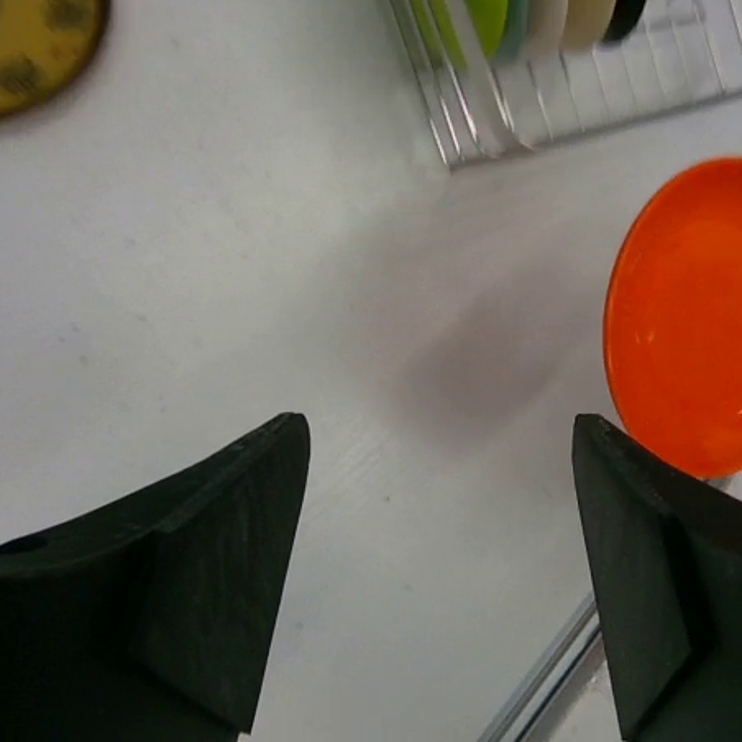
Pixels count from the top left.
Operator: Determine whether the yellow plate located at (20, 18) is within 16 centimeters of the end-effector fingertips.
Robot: No
